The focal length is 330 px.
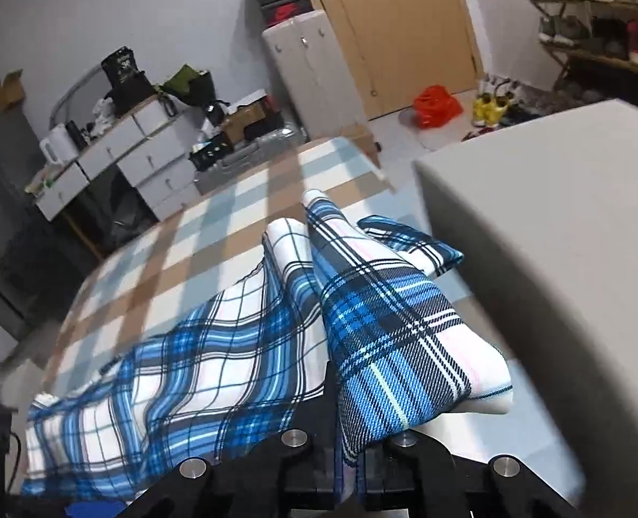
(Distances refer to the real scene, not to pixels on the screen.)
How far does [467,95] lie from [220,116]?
1382mm

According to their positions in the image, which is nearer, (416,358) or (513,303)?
(416,358)

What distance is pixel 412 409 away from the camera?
3.22 inches

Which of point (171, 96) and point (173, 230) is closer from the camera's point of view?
point (173, 230)

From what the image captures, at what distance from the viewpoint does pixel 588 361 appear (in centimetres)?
11.1

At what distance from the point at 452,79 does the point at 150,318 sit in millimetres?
1985

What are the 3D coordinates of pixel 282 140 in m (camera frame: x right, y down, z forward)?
(-0.136, -0.432, 1.141)

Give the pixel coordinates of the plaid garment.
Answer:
(230, 369)

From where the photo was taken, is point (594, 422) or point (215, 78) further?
point (215, 78)

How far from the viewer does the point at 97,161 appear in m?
1.226

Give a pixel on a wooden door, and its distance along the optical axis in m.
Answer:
(390, 10), 1.380 m

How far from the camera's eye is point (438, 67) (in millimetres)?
1597

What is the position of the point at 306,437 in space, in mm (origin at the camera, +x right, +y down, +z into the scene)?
(-4, 46, 77)

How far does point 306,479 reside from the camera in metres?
0.065

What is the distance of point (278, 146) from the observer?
1.154 metres

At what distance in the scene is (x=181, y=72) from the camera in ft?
3.974

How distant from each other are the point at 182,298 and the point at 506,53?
1.981m

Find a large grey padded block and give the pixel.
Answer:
(604, 315)

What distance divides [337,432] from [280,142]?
1.172 m

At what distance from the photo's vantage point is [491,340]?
188 millimetres
